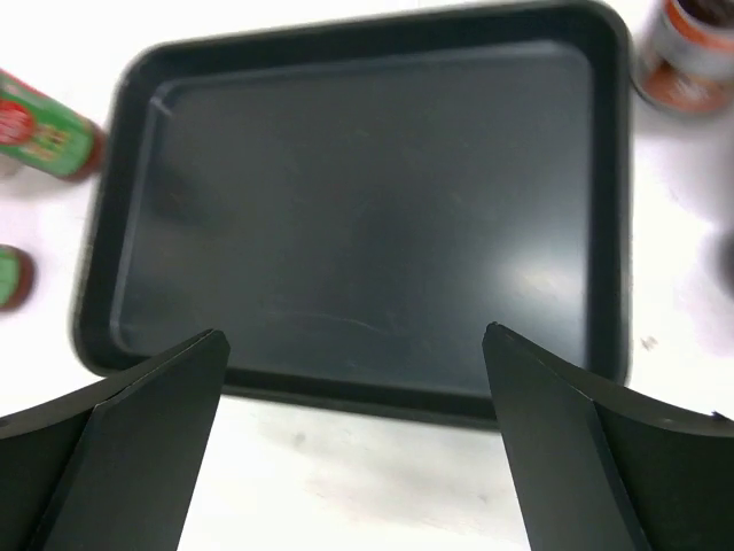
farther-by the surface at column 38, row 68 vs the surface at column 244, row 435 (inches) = 4.5
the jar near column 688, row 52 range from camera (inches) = 7.9
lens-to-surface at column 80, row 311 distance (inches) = 12.1
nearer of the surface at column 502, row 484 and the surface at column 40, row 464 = surface at column 40, row 464
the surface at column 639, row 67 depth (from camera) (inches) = 9.4
